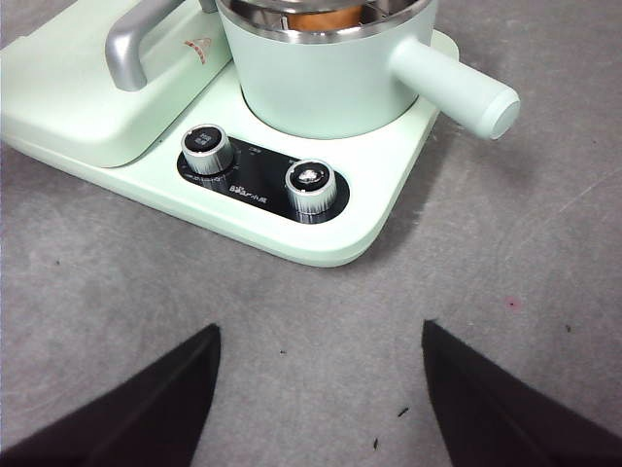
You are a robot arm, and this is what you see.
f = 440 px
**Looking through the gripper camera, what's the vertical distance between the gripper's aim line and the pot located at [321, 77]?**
Approximately 63mm up.

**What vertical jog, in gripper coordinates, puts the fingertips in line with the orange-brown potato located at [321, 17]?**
Go 96mm up.

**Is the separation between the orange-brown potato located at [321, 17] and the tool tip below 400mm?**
yes

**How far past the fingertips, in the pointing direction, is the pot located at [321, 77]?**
Something like 199mm.

